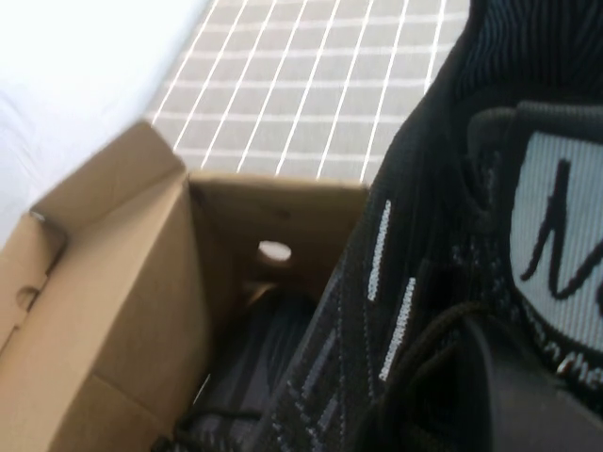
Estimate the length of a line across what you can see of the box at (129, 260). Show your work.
Real size ~ 17.2 cm
Edge pixels: (59, 184), (212, 350)
Size in pixels = sqrt((212 - 59)**2 + (350 - 184)**2) = 226 px
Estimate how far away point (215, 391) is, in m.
0.326
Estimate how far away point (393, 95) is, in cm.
53.8
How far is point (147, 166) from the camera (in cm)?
37.4
